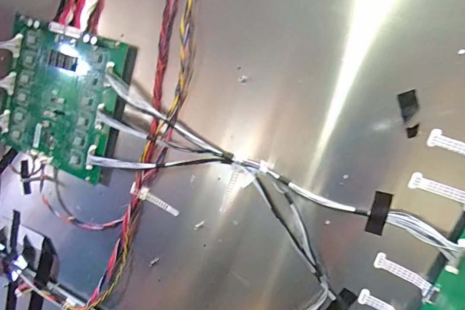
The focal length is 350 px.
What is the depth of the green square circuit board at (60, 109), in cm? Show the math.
Edge pixels: (82, 33), (49, 165)
True span ≈ 22.0 cm
Span in the image = sqrt((82 - 49)^2 + (165 - 33)^2) = 136 px
Distance from the camera = focal length * true span / span in the image = 350 * 22.0 / 136 = 56.6 cm
